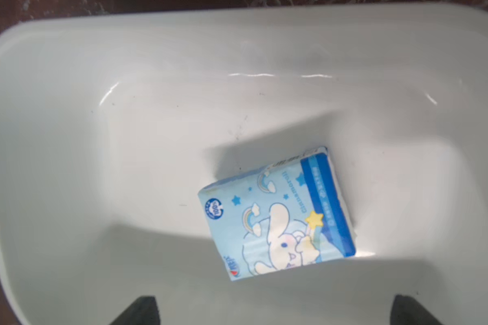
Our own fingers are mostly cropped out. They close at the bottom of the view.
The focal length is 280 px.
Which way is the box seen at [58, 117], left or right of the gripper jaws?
left

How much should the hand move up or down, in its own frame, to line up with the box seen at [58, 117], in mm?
up: 30 mm

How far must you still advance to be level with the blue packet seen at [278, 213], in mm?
49 mm

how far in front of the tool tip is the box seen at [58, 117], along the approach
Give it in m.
0.100 m

